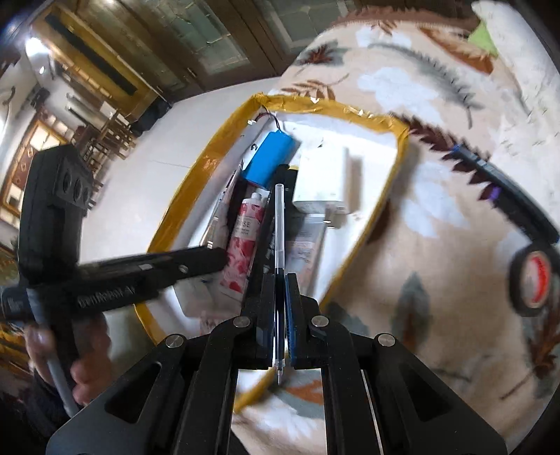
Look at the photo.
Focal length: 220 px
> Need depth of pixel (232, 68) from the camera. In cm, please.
124.5cm
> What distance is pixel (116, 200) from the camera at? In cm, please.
172.3cm
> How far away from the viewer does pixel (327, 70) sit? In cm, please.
26.4cm
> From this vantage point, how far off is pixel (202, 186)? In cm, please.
24.0cm
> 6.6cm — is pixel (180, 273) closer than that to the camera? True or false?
false
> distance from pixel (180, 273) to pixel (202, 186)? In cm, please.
13.9cm
